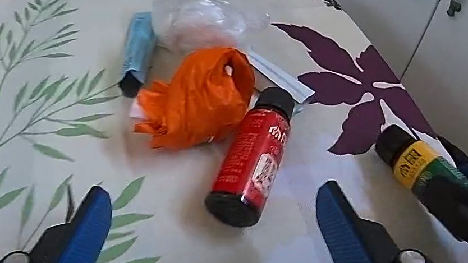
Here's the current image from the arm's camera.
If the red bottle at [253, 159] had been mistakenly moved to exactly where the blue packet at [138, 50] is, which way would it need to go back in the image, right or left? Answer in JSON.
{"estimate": "right"}

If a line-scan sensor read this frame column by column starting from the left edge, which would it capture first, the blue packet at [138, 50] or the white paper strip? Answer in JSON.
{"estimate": "the blue packet"}

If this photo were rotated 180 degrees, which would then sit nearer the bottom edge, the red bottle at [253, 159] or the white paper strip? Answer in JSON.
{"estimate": "the white paper strip"}

